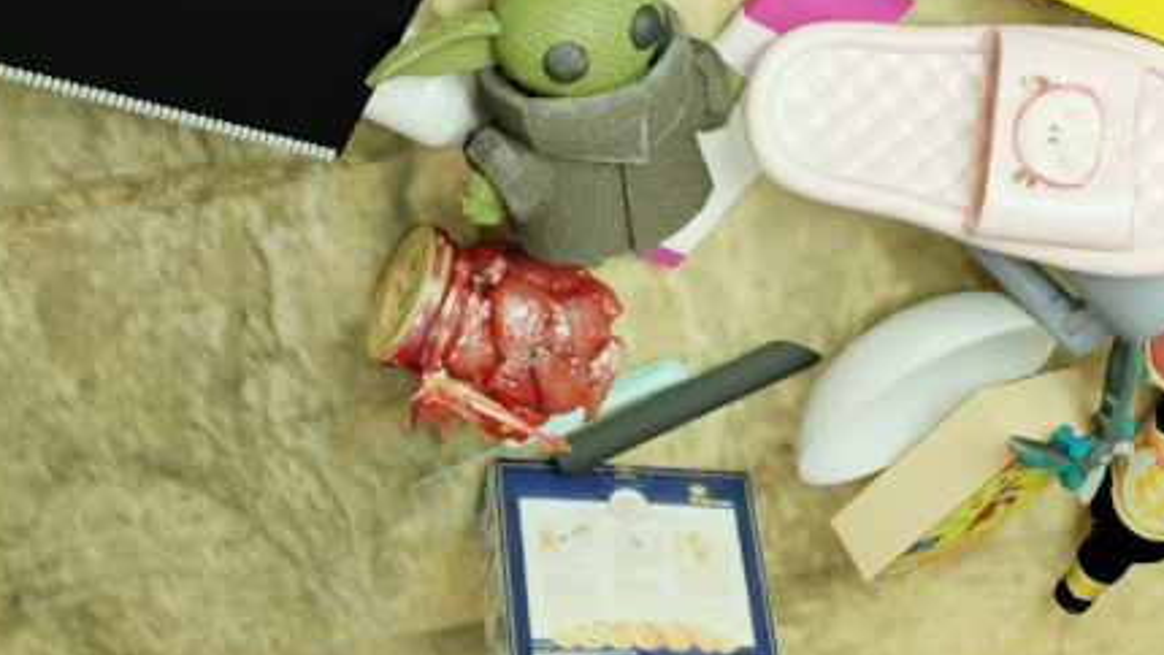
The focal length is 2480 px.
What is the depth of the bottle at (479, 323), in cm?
117.5
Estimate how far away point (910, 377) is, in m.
1.22
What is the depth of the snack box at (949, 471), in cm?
129.7
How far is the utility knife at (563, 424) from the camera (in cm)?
128.3
